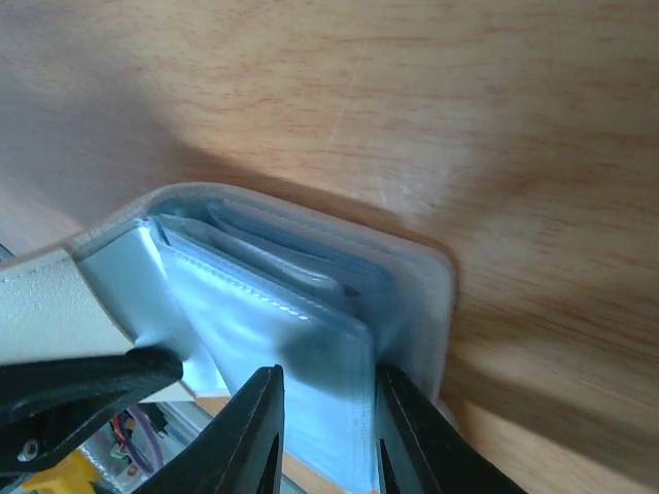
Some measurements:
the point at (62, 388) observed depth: 4.5 inches.
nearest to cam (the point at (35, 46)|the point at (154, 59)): The point at (154, 59).
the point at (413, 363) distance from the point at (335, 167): 1.7 inches.
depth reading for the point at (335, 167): 3.0 inches.
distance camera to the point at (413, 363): 3.3 inches.
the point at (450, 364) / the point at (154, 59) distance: 3.8 inches.
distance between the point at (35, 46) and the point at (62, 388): 4.3 inches.
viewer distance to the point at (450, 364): 3.3 inches.
